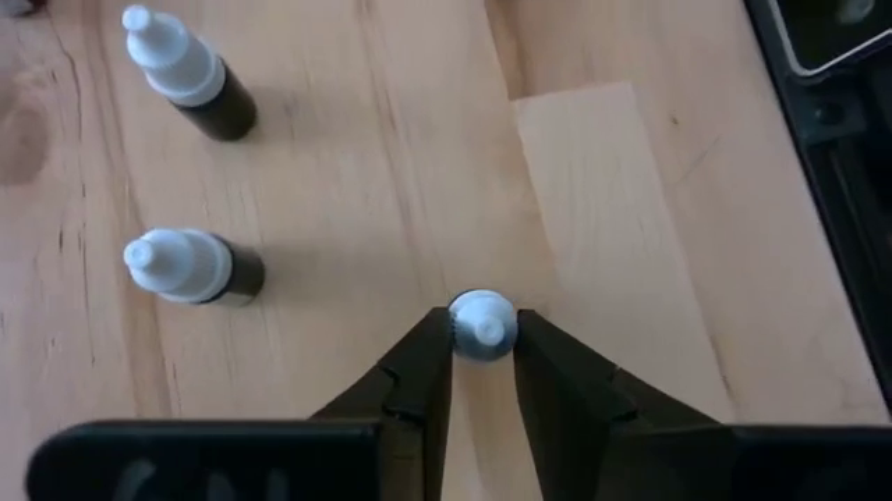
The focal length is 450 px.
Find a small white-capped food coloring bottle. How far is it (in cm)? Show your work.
Position in the image: (482, 330)
Edges: (479, 290), (490, 361)
Span in pixels = √((490 - 479)² + (361 - 290)²) = 72 px
Actual span ≈ 1.7 cm
Depth = focal length × actual span / span in pixels = 450 × 1.7 / 72 = 10.6 cm
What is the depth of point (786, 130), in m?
0.156
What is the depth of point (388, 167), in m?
0.151
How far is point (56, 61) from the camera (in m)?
0.147
